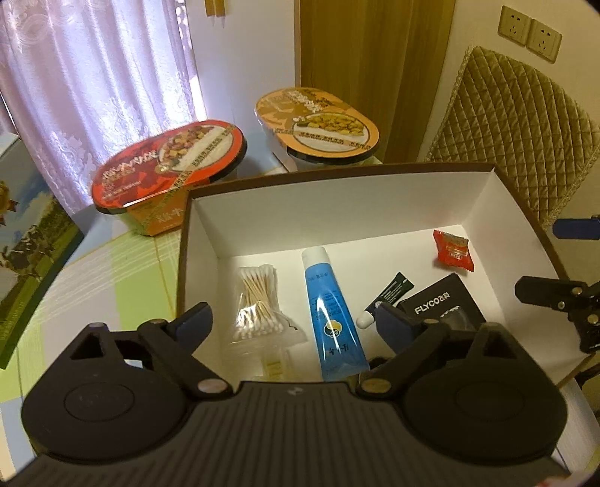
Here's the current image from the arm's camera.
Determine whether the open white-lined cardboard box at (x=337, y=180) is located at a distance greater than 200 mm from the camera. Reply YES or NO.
YES

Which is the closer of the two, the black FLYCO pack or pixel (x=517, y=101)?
I'd say the black FLYCO pack.

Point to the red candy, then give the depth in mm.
(x=452, y=251), 283 mm

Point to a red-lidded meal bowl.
(x=168, y=168)

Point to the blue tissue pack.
I don't see a blue tissue pack.

